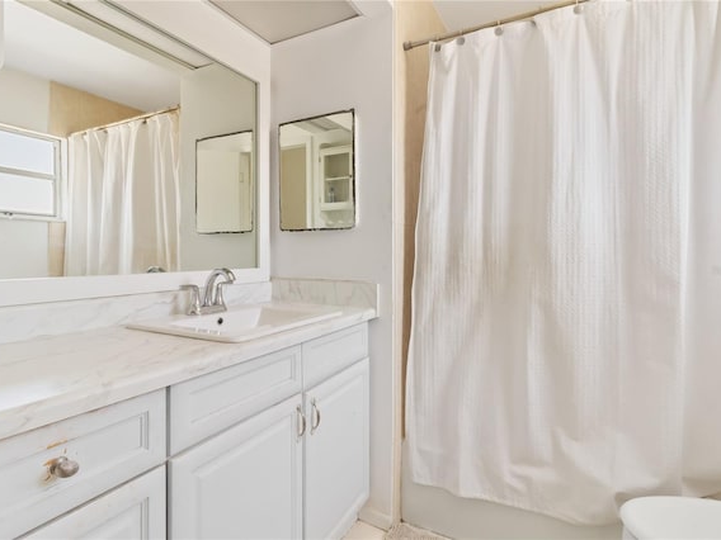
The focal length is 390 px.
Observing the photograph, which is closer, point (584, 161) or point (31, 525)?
point (31, 525)

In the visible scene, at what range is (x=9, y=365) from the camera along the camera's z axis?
79 cm

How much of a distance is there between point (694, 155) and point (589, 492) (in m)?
1.15

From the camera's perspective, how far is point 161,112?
1392 mm

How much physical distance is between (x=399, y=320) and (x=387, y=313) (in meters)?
0.09

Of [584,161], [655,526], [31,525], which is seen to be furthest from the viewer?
[584,161]

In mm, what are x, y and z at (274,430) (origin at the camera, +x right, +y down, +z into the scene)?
(-239, 446, 1085)

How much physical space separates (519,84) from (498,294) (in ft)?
2.55

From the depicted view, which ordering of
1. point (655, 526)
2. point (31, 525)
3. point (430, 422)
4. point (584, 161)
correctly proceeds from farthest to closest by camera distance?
1. point (430, 422)
2. point (584, 161)
3. point (655, 526)
4. point (31, 525)

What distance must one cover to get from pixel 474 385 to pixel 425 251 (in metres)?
0.54

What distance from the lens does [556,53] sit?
1372 millimetres

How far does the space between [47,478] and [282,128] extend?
1.52 metres

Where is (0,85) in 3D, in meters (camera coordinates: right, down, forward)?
(-0.92, -0.47, 0.99)

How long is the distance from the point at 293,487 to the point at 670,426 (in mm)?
1182

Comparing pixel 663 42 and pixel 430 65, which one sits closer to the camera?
pixel 663 42

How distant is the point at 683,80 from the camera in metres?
1.23

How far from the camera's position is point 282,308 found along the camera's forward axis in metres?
1.54

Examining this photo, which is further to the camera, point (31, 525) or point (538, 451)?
point (538, 451)

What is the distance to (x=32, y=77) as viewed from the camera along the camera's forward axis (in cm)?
104

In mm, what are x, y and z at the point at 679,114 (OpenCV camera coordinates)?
(980, -478, 1232)

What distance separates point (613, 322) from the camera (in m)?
1.31

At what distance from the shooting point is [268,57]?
5.96 ft

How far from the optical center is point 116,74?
1.26m
